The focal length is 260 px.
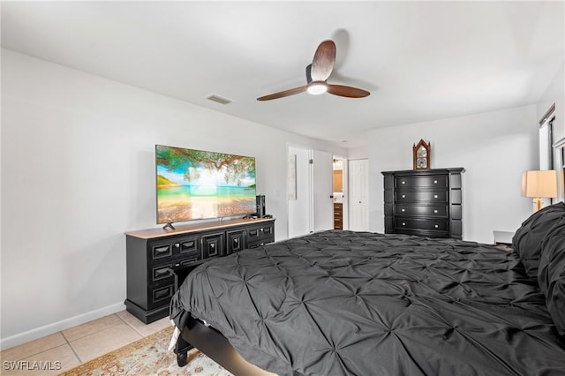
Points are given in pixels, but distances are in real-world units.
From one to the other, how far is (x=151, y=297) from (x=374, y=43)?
3140mm

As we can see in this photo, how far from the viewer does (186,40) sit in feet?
7.01

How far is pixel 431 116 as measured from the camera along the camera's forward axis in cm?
446

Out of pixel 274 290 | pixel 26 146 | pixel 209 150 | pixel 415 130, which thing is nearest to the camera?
pixel 274 290

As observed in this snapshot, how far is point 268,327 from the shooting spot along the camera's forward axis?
1.31 meters

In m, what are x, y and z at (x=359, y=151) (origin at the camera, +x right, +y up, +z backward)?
(2.18, 1.04, -7.46)

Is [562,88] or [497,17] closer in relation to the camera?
[497,17]

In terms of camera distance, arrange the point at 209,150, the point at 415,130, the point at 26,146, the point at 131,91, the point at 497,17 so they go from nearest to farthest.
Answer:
the point at 497,17 < the point at 26,146 < the point at 131,91 < the point at 209,150 < the point at 415,130

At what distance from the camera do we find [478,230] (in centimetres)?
434

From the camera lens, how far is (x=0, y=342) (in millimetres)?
2170

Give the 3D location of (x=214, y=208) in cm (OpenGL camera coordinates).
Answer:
(-95, -29, -368)

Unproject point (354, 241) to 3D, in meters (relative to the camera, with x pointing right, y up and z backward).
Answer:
(0.69, -0.51, -2.52)

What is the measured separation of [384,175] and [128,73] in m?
4.08

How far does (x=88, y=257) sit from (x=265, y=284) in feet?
7.38

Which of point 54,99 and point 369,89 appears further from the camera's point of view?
point 369,89

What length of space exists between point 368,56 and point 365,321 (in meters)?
2.24

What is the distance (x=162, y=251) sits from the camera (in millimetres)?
2756

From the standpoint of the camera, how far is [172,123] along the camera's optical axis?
11.3 ft

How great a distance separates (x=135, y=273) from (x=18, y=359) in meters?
0.99

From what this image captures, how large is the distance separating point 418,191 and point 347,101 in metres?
2.00

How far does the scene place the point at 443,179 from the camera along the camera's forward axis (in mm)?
4238

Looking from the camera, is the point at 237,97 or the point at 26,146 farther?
the point at 237,97

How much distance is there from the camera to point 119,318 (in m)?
2.74
